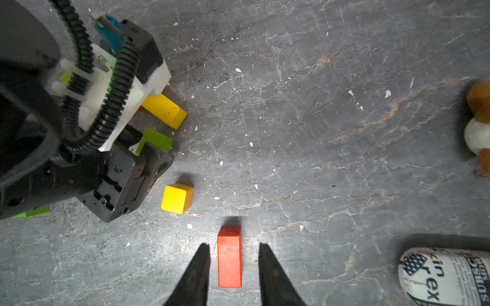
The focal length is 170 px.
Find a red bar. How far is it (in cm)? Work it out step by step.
Location: (230, 257)
Endpoints: (217, 257), (241, 257)
Apparent size = 241 - 217 = 24 px
Actual size: about 3.0 cm
Depth = focal length * actual size / apparent size = 170 * 3.0 / 24 = 21.2 cm
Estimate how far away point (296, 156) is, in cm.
24.1
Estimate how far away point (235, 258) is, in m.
0.21
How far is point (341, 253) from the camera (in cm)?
23.0
